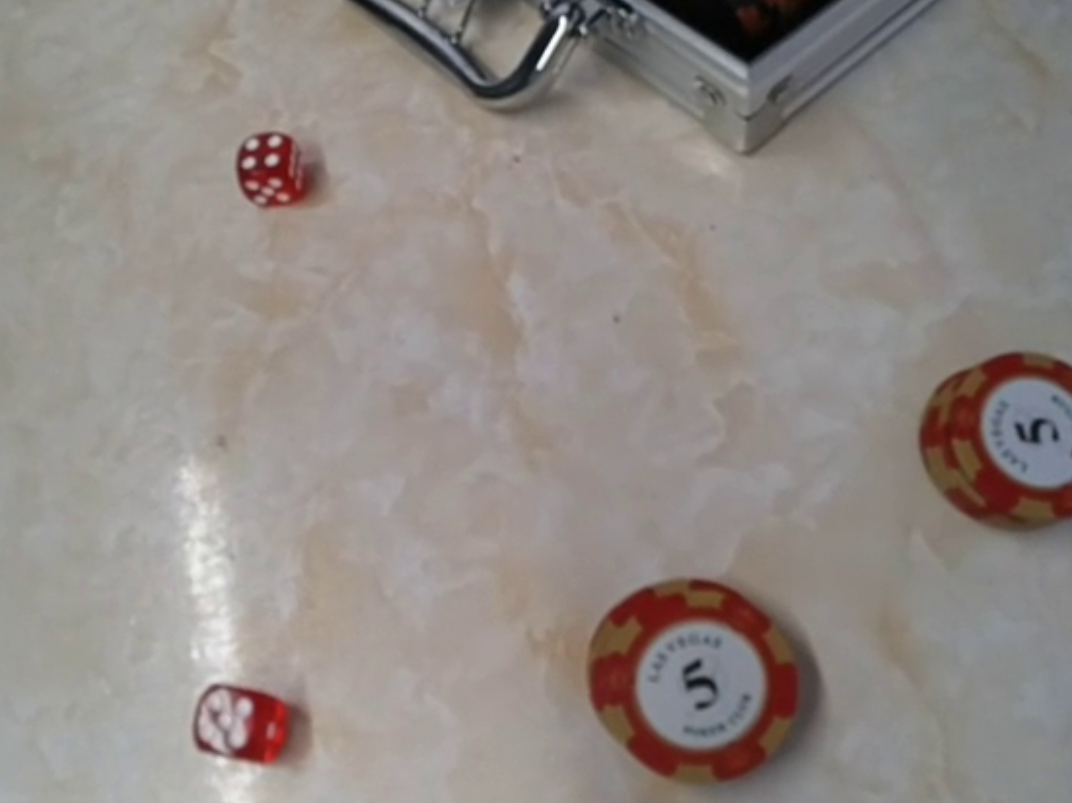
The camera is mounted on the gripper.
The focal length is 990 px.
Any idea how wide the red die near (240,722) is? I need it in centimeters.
Approx. 2.1 centimeters.
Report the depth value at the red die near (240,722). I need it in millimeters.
Approx. 206 millimeters.
